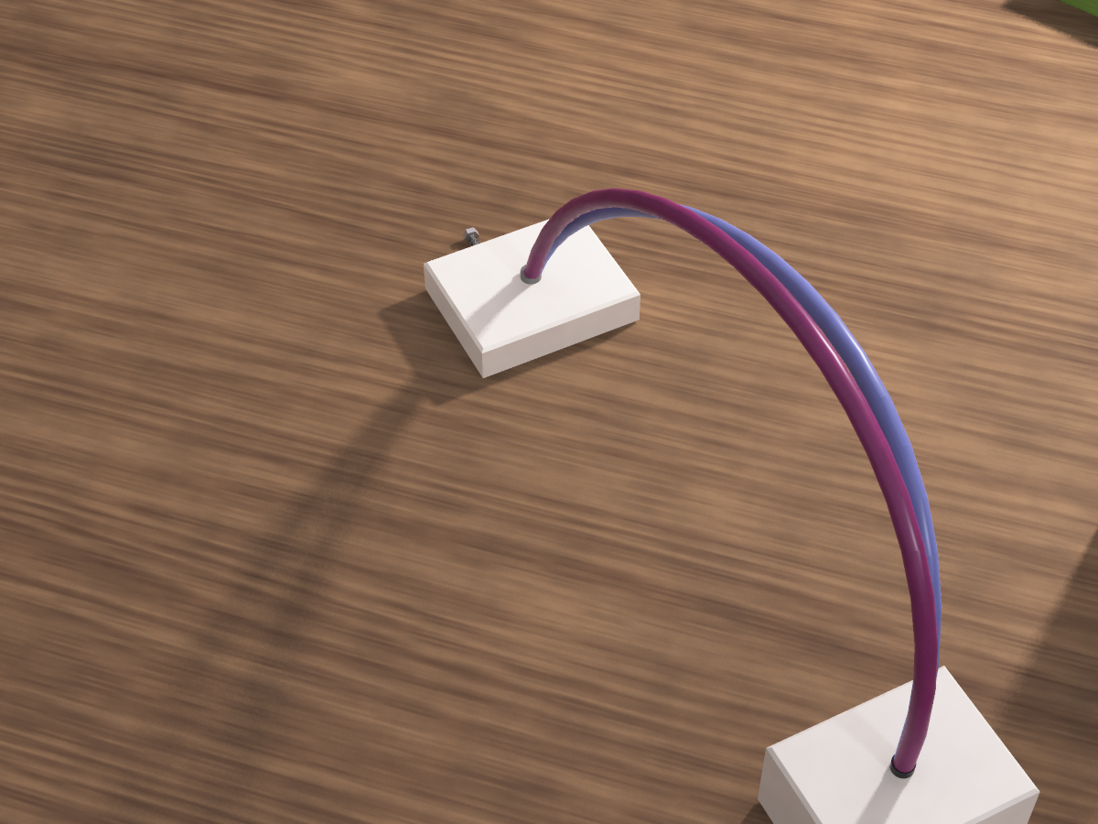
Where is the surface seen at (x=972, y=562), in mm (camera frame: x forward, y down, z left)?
(1056, 87, -244)

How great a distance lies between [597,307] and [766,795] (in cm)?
34.7

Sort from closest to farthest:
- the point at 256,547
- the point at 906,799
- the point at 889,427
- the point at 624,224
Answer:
the point at 889,427, the point at 906,799, the point at 256,547, the point at 624,224

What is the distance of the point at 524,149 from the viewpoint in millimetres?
1290

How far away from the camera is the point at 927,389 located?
1142 millimetres

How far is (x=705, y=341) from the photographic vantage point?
3.836 feet

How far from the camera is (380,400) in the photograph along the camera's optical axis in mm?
1139

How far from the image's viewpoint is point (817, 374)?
3.775 ft

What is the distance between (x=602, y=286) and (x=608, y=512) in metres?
0.162

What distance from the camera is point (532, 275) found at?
1.158m

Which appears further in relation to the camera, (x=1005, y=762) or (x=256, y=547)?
(x=256, y=547)

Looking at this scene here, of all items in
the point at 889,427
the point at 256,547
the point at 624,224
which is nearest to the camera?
the point at 889,427

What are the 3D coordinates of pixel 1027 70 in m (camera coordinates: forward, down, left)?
(1.343, -0.250, -0.350)

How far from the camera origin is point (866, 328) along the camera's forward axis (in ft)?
3.858

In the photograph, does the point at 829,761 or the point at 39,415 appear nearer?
the point at 829,761

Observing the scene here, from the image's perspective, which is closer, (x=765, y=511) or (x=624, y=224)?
(x=765, y=511)

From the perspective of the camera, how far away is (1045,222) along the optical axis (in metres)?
1.239

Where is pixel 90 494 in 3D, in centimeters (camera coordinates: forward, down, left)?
(109.2, 4.9, 27.3)

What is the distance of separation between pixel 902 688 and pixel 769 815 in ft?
0.311

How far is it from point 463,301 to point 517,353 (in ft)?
0.160

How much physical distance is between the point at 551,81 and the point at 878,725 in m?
0.599

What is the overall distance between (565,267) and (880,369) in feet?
0.687

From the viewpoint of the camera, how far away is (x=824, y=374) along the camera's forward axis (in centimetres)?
82.2
